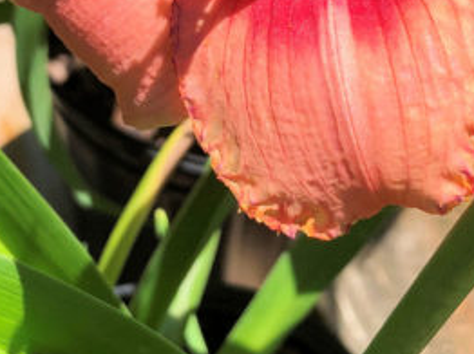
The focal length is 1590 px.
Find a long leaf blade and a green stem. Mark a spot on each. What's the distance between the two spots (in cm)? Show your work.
Long leaf blade: at (286, 302), depth ≈ 33.6 cm
Green stem: at (143, 201), depth ≈ 38.0 cm
Offset in the image plane ≈ 3.7 cm
Depth offset = 38.0 - 33.6 = 4.4 cm
Total distance = √(offset in the image plane² + depth offset²) = √(3.7² + 4.4²) = 5.7 cm
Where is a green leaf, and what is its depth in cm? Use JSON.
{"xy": [44, 103], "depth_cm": 39.6}
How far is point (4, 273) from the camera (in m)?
0.29
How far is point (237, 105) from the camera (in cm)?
28.8
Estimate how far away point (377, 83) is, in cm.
28.2
